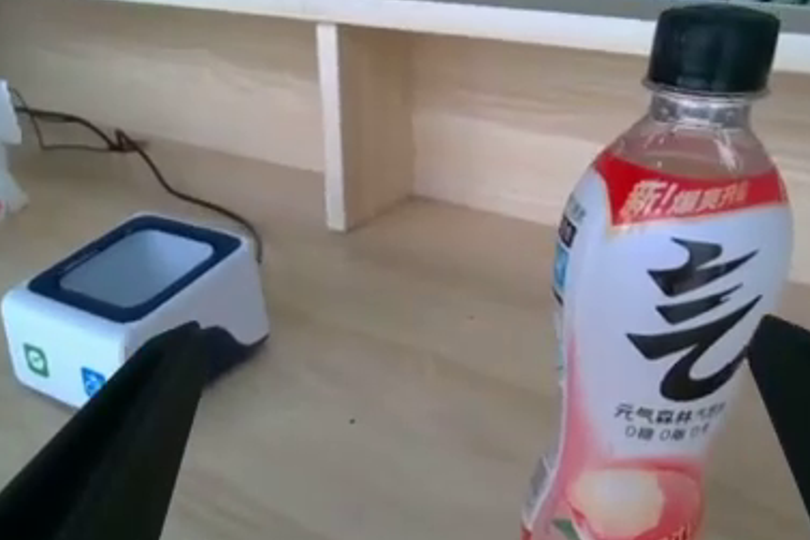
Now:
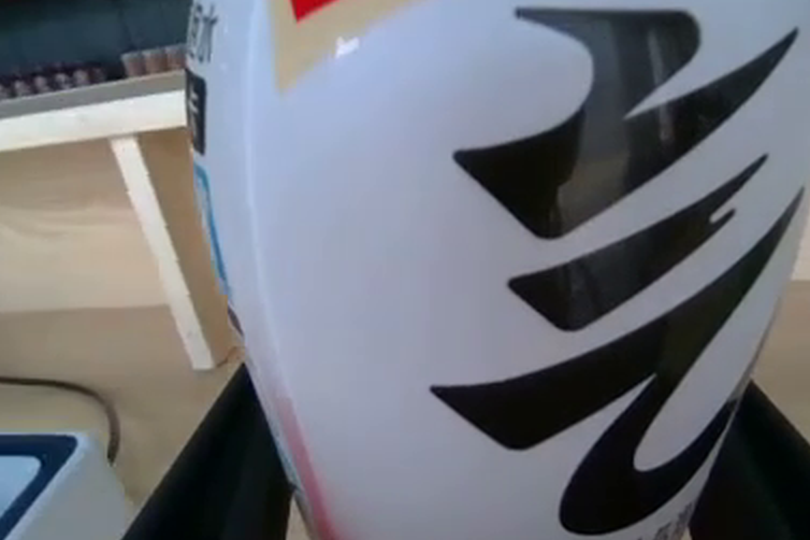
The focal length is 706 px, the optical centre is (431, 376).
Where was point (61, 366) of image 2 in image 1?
[227, 197]
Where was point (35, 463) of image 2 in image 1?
[210, 249]
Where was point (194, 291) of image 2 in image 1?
[347, 168]
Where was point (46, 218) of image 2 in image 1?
[244, 73]
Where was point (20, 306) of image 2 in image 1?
[203, 142]
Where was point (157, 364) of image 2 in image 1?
[301, 215]
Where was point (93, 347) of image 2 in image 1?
[254, 189]
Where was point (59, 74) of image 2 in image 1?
out of view
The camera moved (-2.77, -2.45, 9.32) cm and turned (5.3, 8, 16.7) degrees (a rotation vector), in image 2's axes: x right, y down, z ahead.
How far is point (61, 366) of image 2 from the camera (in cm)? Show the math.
In image 1: (227, 197)
Lens distortion: small
Corrected for the turn = (227, 197) rotated by (-5.3, -8, -16.7) degrees = (84, 339)
Parallax in y = 339 - 366 = -27 px
Pixels from centre = 339 - 376 = -37 px
Depth = (focal length · move down - pixels from centre · move ahead) / parallax = (706 · (-2.45) - (-37) · 9.32) / (-27) = (-1729.7 - (-344.84)) / (-27) = -1384.86 / (-27) = 51.3 cm
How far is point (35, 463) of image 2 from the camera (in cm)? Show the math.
In image 1: (210, 249)
Lens distortion: small
Corrected for the turn = (210, 249) rotated by (-5.3, -8, -16.7) degrees = (80, 396)
Parallax in y = 396 - 463 = -67 px
Pixels from centre = 396 - 376 = 20 px
Depth = (focal length · move down - pixels from centre · move ahead) / parallax = (706 · (-2.45) - 20 · 9.32) / (-67) = (-1729.7 - 186.4) / (-67) = -1916.1 / (-67) = 28.6 cm
